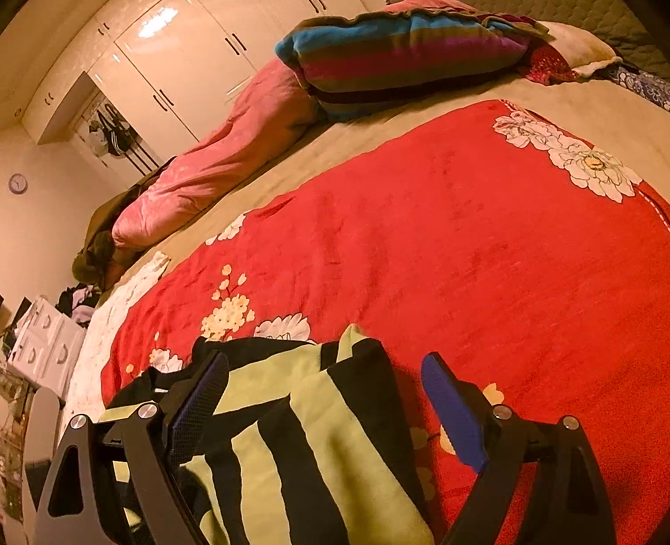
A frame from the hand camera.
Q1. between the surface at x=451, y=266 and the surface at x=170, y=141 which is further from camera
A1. surface at x=170, y=141

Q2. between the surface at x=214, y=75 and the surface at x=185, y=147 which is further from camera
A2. surface at x=185, y=147

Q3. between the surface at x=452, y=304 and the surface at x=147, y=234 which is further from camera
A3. surface at x=147, y=234

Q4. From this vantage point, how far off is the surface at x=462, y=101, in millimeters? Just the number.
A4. 410

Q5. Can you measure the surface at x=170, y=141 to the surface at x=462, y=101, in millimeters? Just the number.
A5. 2527

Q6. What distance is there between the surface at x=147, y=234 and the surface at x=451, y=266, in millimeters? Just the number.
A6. 906

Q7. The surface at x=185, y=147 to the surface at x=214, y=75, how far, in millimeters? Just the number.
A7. 732

